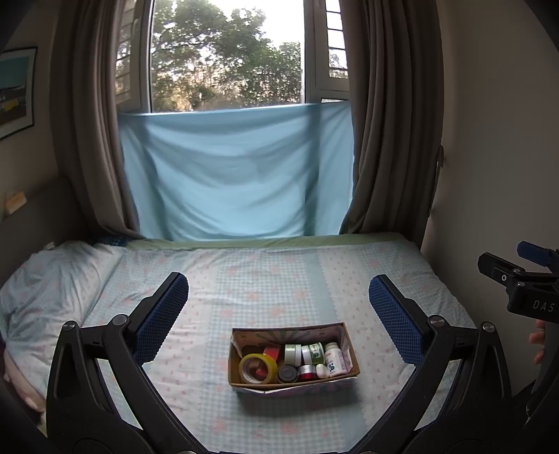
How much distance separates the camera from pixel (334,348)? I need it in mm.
about 507 millimeters
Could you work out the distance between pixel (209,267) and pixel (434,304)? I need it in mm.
about 938 millimeters
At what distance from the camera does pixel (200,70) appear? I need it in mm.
about 870 millimeters
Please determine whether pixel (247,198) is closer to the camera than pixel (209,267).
no
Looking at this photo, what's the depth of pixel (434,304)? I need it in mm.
about 614 millimeters
